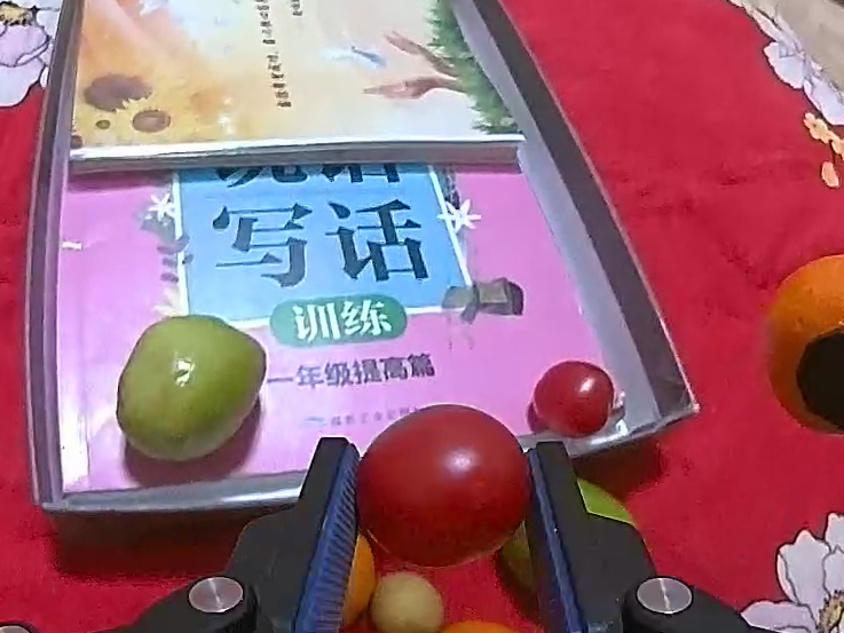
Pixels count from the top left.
If I'm facing the camera, should I look to my left or right of the red tomato seen at (440, 484) to find the green fruit seen at (191, 376)?
A: left B: right
B: right
A list sorted from nearest to farthest from the camera puts the red tomato seen at (440, 484) before the green fruit seen at (191, 376). Is that order wrong or correct?
A: wrong B: correct
B: correct
In which direction, rightward or leftward from the camera, would a sideways sweep of the red tomato seen at (440, 484) bring it into contact with the green fruit seen at (191, 376)?
A: leftward B: rightward
A: leftward
If this scene were split into depth-ordered layers for compositing, would the layer for the green fruit seen at (191, 376) sit below the layer for the red tomato seen at (440, 484)?
A: no B: yes
B: yes
